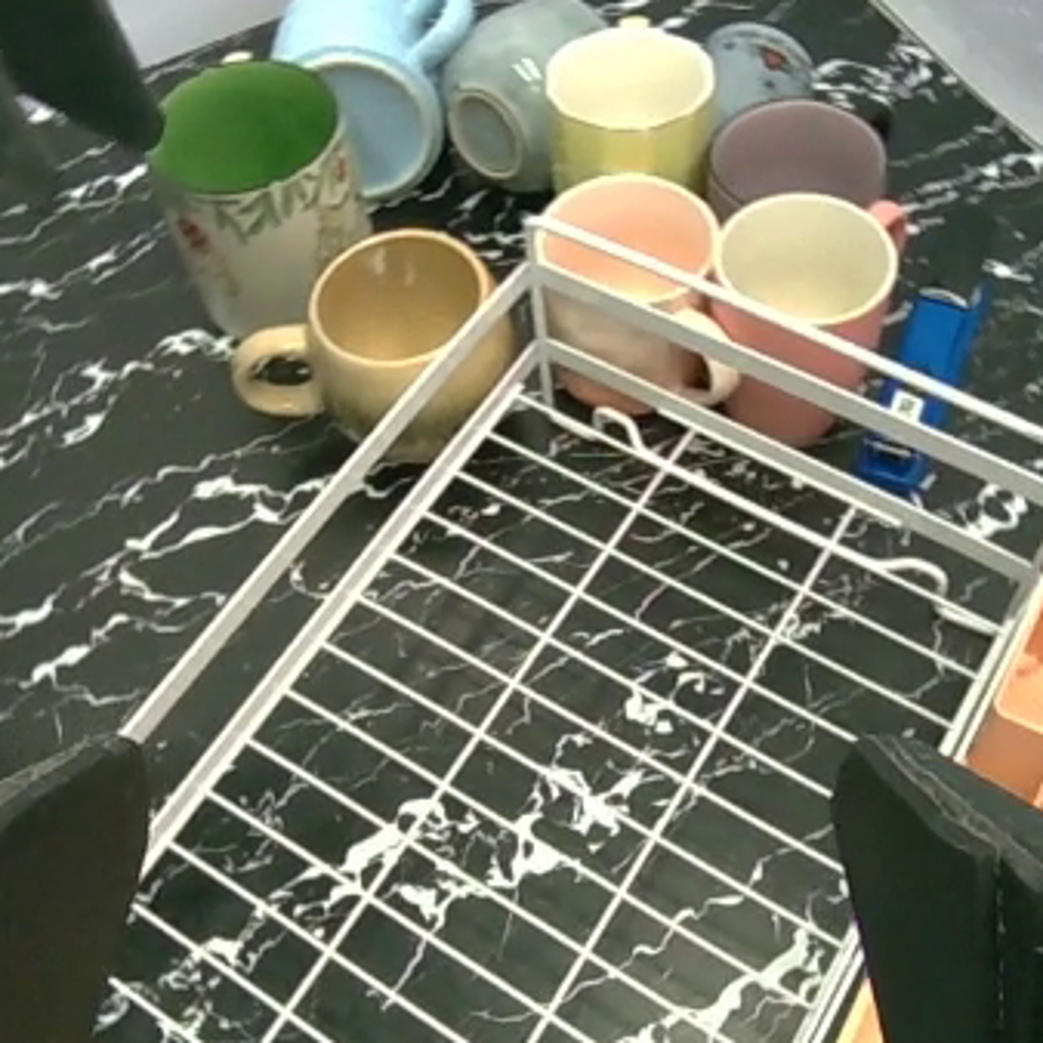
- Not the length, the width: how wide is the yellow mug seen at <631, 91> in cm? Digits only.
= 7.9
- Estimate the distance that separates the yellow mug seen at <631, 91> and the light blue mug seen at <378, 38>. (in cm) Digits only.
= 15.3
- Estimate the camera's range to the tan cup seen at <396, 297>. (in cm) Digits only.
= 60.4
